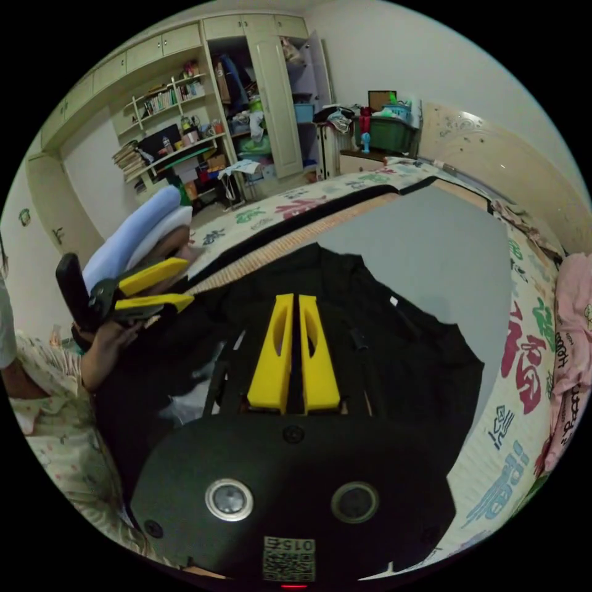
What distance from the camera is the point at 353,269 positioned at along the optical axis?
41.8cm

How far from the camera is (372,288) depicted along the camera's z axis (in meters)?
0.381

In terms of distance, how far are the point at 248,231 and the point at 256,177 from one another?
304.8cm

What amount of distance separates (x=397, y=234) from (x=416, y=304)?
313 millimetres

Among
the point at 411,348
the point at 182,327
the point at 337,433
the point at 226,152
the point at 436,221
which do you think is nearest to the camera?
the point at 337,433

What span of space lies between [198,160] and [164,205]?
324.5 centimetres

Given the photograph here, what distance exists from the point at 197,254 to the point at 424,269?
817mm

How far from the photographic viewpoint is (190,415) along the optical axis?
0.889ft

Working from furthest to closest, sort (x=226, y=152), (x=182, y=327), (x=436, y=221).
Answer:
(x=226, y=152), (x=436, y=221), (x=182, y=327)

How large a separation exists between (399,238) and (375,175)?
98.7 centimetres

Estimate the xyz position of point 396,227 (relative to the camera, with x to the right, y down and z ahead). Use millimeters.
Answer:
(372, -279, 557)

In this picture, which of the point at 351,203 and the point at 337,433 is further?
the point at 351,203

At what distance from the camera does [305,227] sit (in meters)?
0.611

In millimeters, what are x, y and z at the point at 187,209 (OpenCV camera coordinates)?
(-415, -353, 532)

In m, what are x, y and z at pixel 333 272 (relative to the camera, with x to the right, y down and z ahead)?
(0.093, -0.076, 0.424)

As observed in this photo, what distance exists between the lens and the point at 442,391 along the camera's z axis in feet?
0.728

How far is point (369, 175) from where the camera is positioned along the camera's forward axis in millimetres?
1071

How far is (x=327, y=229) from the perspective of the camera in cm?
58.6

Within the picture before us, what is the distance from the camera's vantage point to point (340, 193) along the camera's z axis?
835mm

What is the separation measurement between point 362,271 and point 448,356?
27.6 cm

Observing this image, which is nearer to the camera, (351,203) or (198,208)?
(351,203)

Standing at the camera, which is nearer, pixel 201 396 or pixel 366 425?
pixel 366 425

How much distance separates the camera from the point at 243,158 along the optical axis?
2.408 meters
